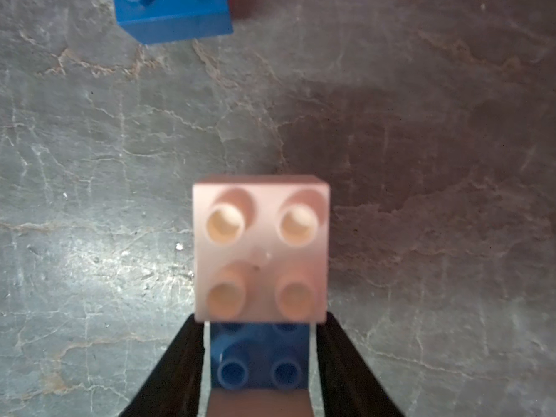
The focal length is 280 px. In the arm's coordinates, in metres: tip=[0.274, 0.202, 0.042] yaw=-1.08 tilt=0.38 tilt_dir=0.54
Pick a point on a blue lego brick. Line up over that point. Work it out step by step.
Blue lego brick: pixel (259, 353)
Where the gripper would land: (258, 332)
Error right in the image ≈ 0.000 m
Error up in the image ≈ 0.001 m
Image right, in the arm's axes = (cos(yaw), sin(yaw)) = (cos(-1.08), sin(-1.08)) = (0.471, -0.882)
Image up, in the arm's axes = (-sin(yaw), cos(yaw)) = (0.882, 0.471)
Move = error right · image right + error up · image up = 0.000 · (0.471, -0.882) + 0.001 · (0.882, 0.471) = (0.001, 0.000) m
Goal = tip + move = (0.274, 0.202) + (0.001, 0.000) = (0.275, 0.202) m
Distance to move = √(0.001² + 0.000²) = 0.001 m
Lined up already (within 0.02 m)? 0.001 < 0.02, so yes
